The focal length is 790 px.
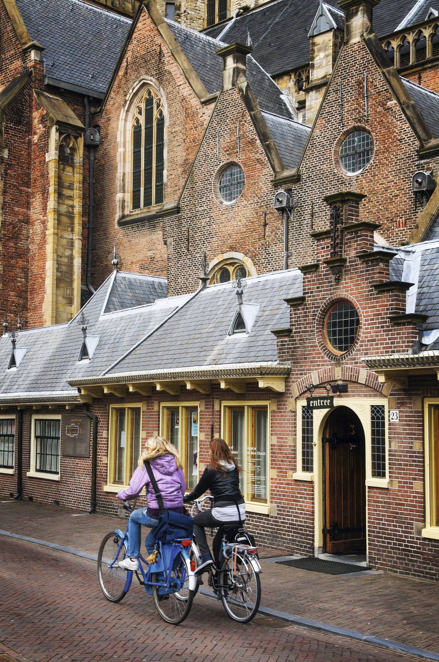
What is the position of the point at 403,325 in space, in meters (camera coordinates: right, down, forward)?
(2.51, -0.07, 10.76)

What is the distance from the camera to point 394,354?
10.4 m

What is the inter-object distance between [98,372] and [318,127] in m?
8.19

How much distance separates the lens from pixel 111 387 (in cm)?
1634

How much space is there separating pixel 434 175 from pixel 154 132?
13.4 meters

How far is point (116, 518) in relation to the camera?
644 inches

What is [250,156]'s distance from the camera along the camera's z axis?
21.5m

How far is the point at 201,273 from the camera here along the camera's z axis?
2155 cm

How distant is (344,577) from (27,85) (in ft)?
83.2

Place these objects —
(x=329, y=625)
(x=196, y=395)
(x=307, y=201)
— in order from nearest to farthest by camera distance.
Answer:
(x=329, y=625), (x=196, y=395), (x=307, y=201)

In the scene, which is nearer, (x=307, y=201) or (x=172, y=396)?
(x=172, y=396)

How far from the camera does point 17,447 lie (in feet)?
66.7

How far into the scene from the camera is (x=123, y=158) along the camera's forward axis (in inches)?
1159

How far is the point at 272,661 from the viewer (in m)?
6.94

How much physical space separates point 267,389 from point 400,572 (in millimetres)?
3708

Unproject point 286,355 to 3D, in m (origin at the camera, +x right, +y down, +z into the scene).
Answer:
(1.07, 0.39, 12.73)

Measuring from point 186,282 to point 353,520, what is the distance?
38.9 feet

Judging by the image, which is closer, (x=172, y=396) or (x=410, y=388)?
(x=410, y=388)

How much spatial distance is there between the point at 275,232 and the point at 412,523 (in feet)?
38.0

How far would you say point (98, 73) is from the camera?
32.6m

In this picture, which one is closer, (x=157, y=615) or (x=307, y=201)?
(x=157, y=615)

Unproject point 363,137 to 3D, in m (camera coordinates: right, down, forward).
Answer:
(3.43, -4.61, 18.81)

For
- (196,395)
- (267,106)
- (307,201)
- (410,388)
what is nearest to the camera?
(410,388)
